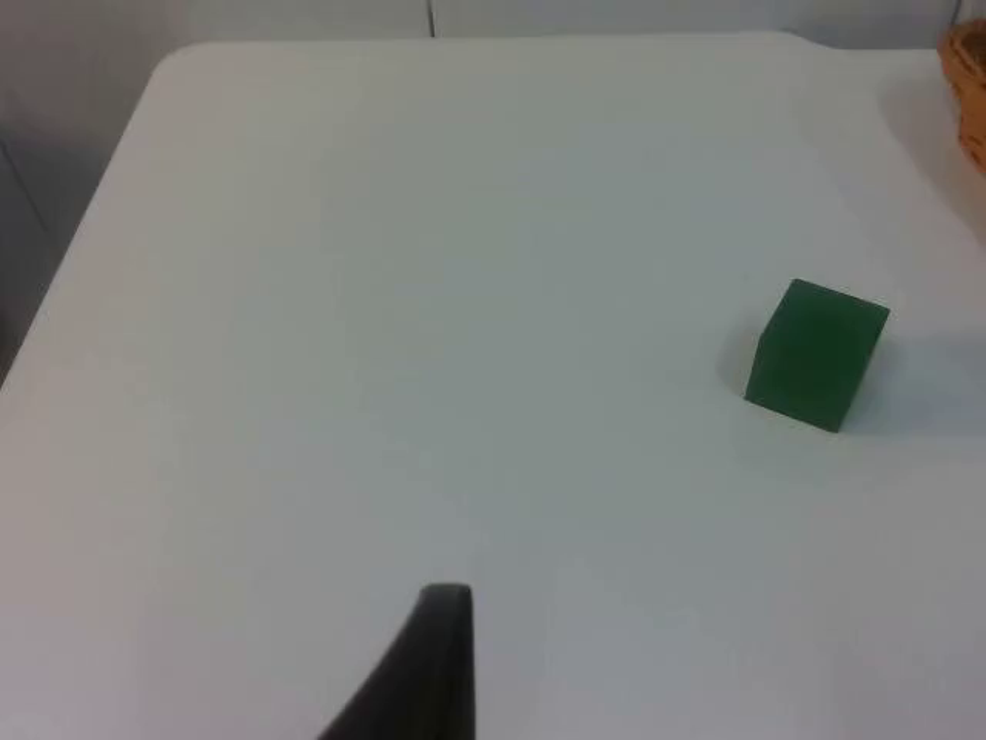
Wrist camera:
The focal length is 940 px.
- width check, the green cube vs 8 cm: is it wider
(Y/N)
- N
